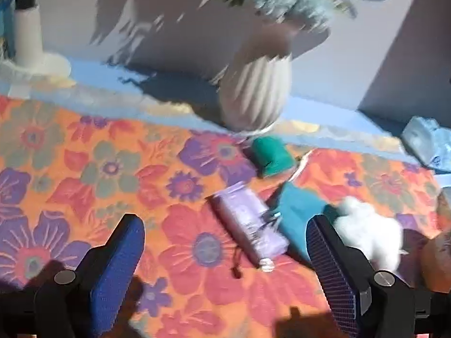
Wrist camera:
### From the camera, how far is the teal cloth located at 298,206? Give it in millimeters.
312mm.

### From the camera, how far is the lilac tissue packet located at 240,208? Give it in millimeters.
281mm.

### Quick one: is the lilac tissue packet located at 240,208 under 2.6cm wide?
Nope

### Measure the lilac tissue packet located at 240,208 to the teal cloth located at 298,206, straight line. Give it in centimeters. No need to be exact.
About 7cm, straight-line.

